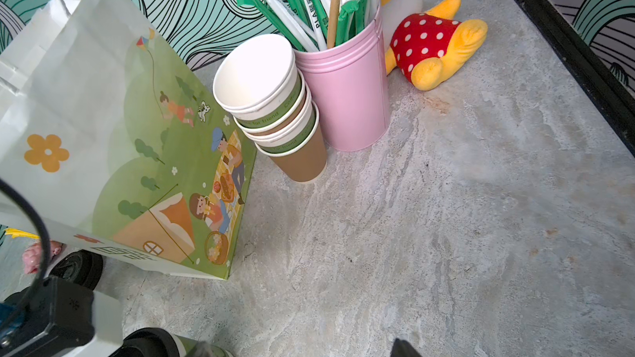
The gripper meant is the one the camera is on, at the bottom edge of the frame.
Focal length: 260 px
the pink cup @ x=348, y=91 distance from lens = 29.7 centimetres
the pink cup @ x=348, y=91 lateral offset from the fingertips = right 5.8 centimetres
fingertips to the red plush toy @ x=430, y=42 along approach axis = 33.2 centimetres
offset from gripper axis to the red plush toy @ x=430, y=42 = right 17.3 centimetres, then up 10.9 centimetres
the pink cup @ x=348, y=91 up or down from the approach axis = up
